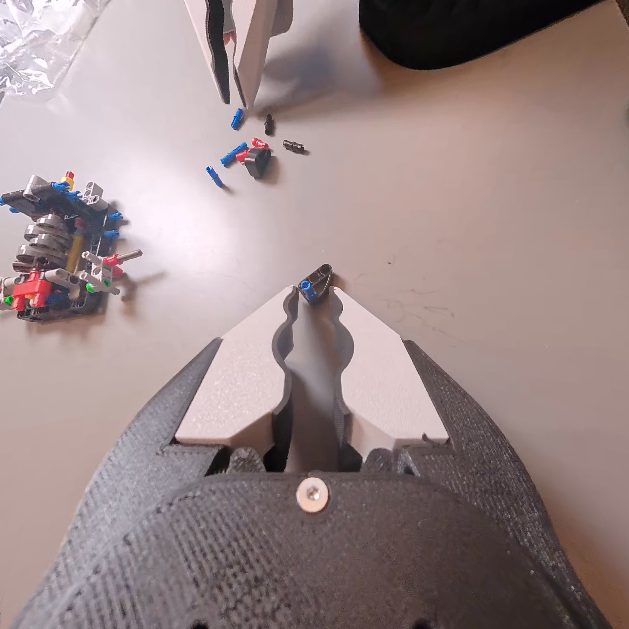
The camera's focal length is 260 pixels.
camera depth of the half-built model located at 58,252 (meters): 0.179
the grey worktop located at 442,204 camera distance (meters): 0.161
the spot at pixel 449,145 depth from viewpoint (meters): 0.172
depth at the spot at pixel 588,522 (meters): 0.107
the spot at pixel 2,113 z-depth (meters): 0.287
